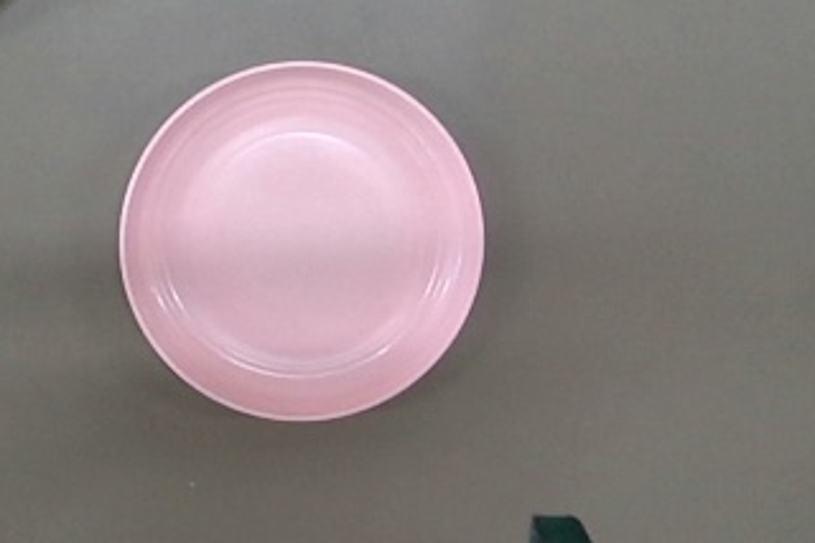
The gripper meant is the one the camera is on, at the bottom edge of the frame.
The pink plate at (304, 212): left or right of the hand?
right
What is the remaining forward travel for the fingers to reach the pink plate in cm? Just the number.
39.5
